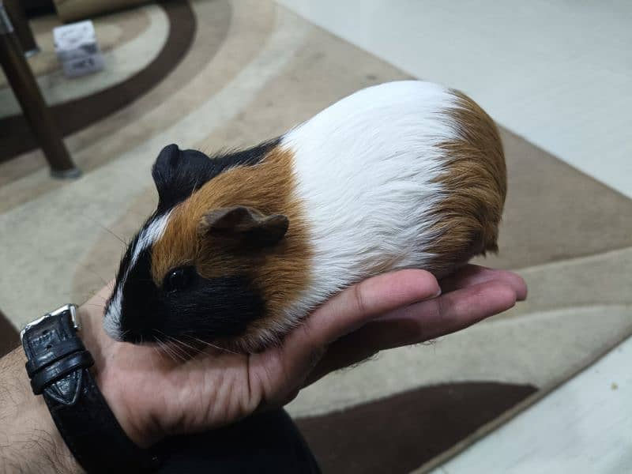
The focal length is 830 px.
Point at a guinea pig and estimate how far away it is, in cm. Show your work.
Pixel: (310, 216)
Edge pixels: (107, 302), (499, 141)
Apparent span = √((499 − 107)² + (302 − 141)²) = 424 px
Actual span ≈ 16.7 cm
Depth = focal length × actual span / apparent span = 830 × 16.7 / 424 = 32.7 cm
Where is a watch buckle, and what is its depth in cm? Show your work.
Pixel: (54, 314)
Edge pixels: (20, 331), (76, 311)
Apparent span = √((76 − 20)² + (331 − 311)²) = 59 px
Actual span ≈ 2.5 cm
Depth = focal length × actual span / apparent span = 830 × 2.5 / 59 = 35.2 cm
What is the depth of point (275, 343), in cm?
33.3
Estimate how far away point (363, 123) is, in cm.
33.4
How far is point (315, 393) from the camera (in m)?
0.459
